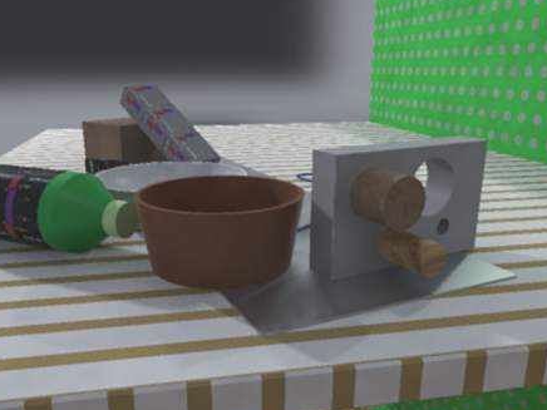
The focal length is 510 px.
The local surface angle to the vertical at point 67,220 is 5 deg.
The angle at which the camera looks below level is 15 deg.
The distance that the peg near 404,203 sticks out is 3.5 cm.
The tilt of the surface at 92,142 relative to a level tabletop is 90 deg.
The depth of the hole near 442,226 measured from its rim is 0.7 cm.
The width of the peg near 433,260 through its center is 2.5 cm.
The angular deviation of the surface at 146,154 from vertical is 0 deg.
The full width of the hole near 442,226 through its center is 1.4 cm.
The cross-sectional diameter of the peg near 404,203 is 3.8 cm.
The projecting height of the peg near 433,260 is 4.4 cm.
